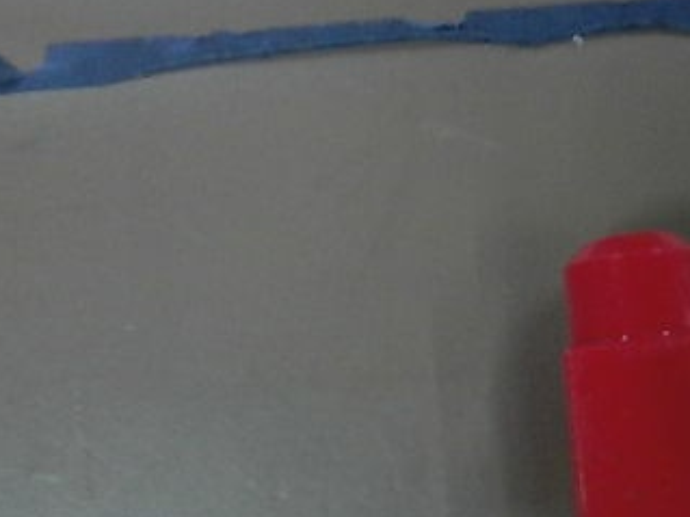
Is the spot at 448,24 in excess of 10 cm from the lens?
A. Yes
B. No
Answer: A
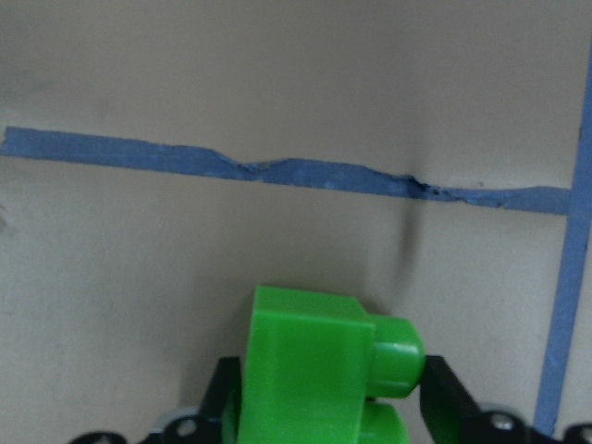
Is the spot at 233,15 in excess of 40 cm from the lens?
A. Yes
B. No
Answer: B
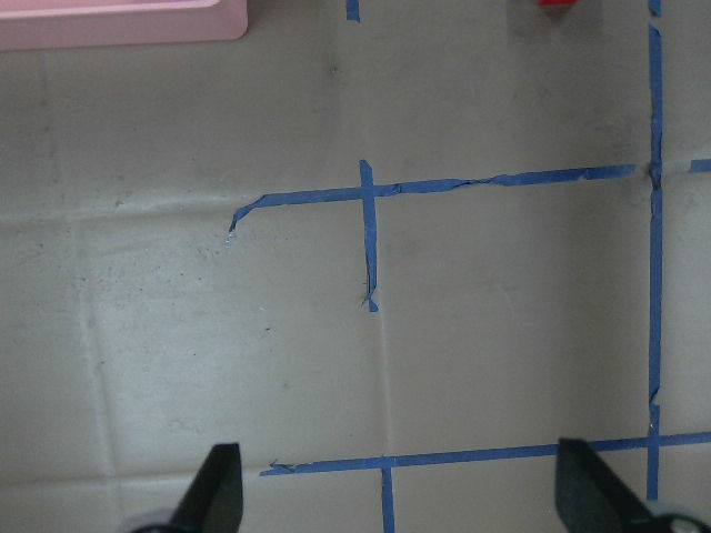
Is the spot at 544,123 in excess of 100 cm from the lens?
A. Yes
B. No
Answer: B
